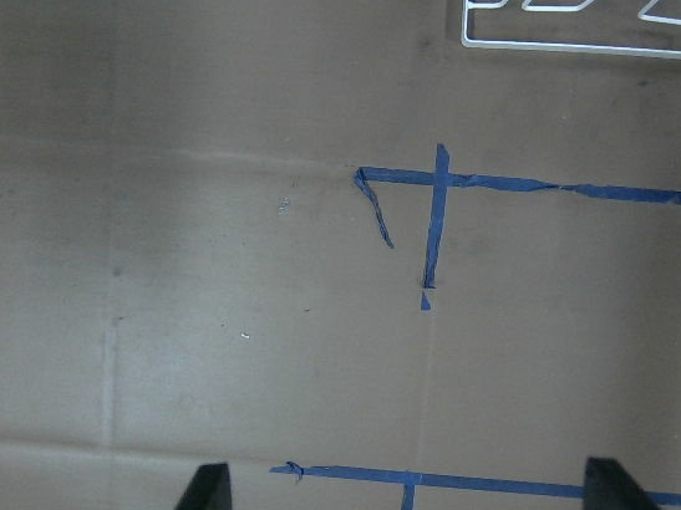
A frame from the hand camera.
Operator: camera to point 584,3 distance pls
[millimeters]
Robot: It's about 420 millimeters away.
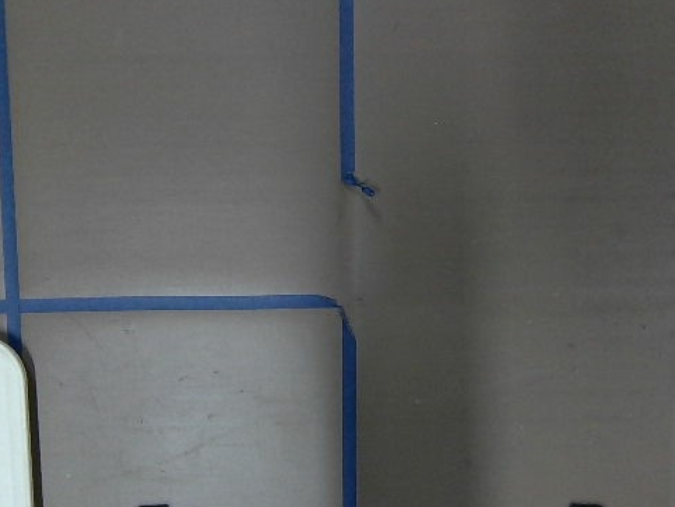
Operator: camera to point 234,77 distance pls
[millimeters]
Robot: It's about 458 millimeters away.
